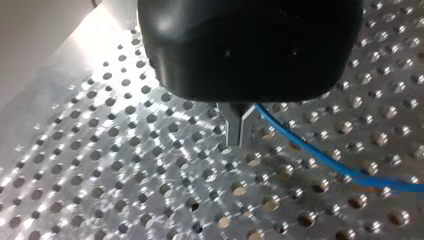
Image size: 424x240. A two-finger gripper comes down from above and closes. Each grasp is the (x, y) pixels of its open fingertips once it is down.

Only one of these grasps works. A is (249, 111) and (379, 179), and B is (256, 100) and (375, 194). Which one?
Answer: A

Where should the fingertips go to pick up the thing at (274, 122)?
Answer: [[254, 108], [369, 189]]

